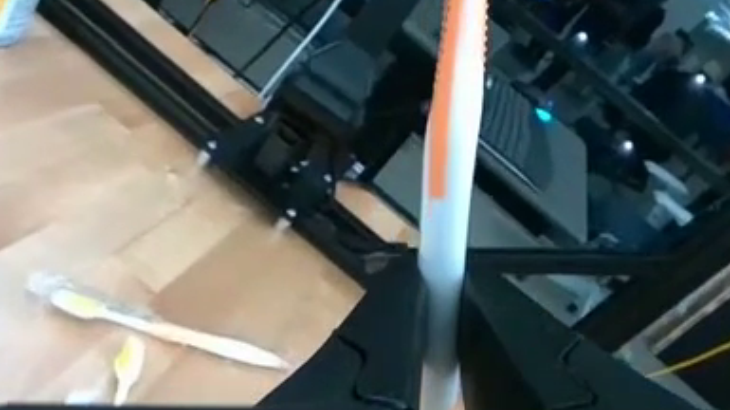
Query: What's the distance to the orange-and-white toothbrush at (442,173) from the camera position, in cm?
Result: 9.4 centimeters
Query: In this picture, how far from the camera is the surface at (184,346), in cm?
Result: 47.0 centimeters
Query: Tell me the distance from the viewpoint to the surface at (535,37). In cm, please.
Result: 331.6 centimeters
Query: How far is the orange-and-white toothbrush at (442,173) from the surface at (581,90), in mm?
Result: 3531 millimeters
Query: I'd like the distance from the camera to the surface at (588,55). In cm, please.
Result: 330.4 centimeters
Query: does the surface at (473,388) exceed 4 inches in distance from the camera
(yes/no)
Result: no
